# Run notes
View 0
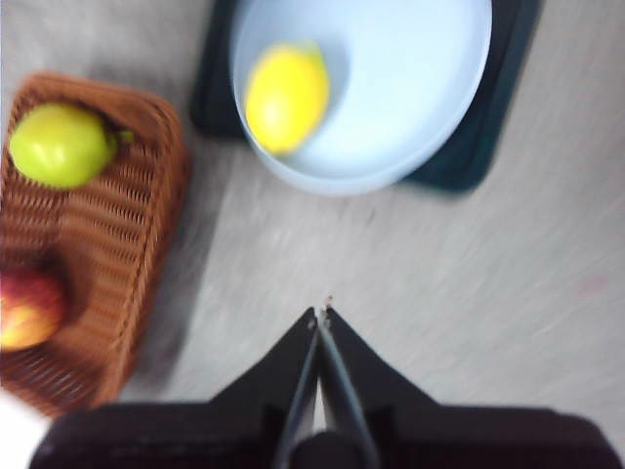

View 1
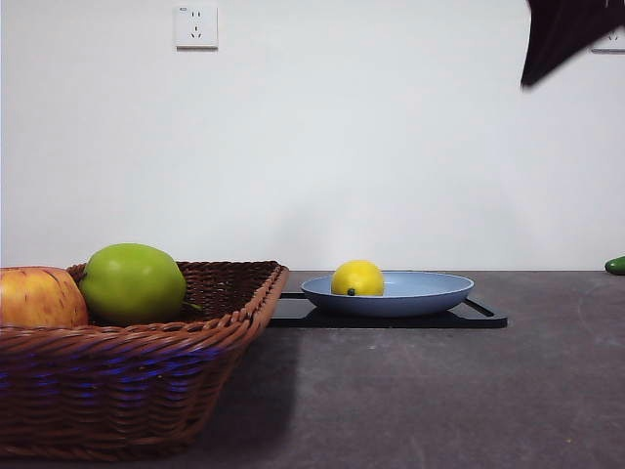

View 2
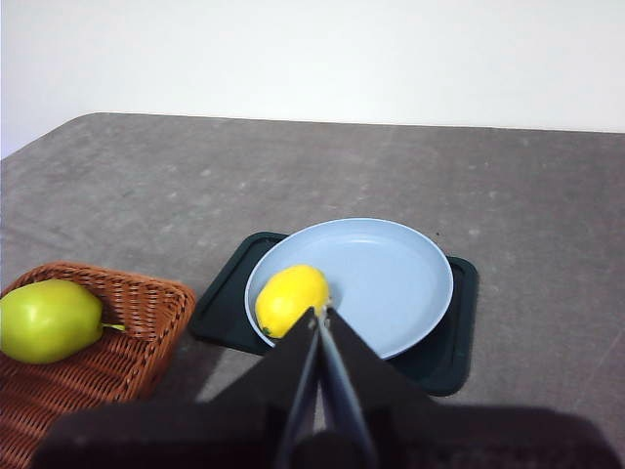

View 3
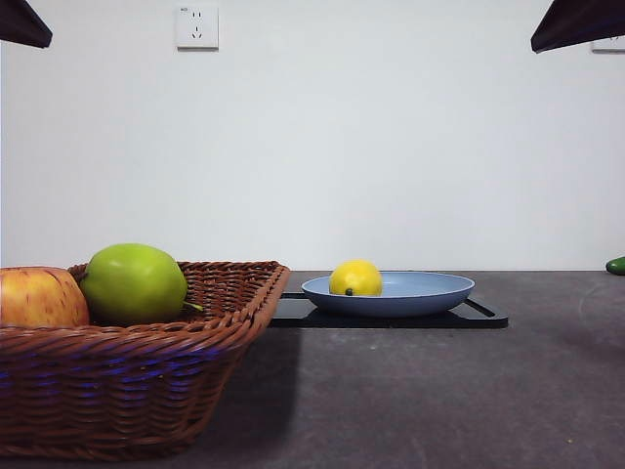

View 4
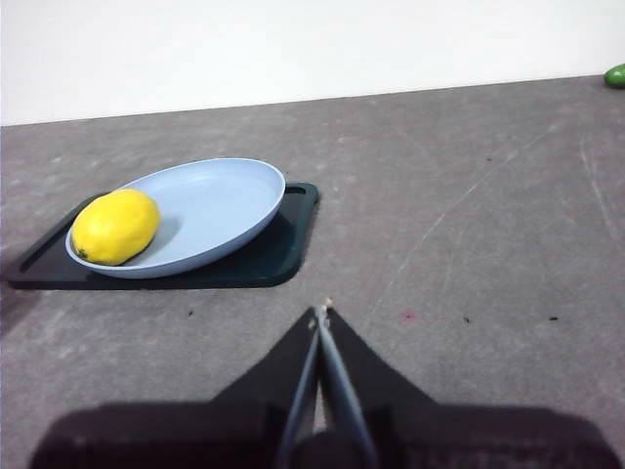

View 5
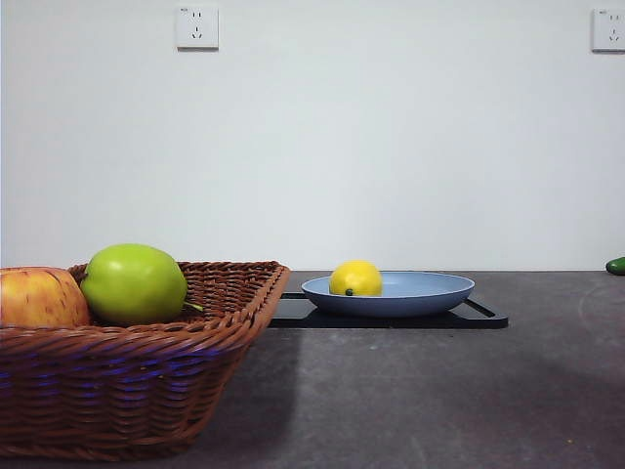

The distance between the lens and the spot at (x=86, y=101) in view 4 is eighty-three centimetres.
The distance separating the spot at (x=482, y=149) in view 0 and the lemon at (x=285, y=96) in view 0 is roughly fourteen centimetres.
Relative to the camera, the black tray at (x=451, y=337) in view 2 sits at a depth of thirty-nine centimetres.
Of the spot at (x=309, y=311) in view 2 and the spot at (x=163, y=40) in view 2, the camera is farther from the spot at (x=163, y=40) in view 2.
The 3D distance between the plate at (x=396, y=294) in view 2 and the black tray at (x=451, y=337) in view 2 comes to seven centimetres.
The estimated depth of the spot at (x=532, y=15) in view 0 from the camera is thirty centimetres.
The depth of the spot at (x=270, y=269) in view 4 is thirty-five centimetres.
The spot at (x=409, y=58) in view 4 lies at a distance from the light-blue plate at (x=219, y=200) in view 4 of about forty-three centimetres.
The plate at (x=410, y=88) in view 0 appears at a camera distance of thirty-three centimetres.
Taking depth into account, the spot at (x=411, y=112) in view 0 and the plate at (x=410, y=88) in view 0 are two centimetres apart.
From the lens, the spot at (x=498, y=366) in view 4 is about twenty-six centimetres away.
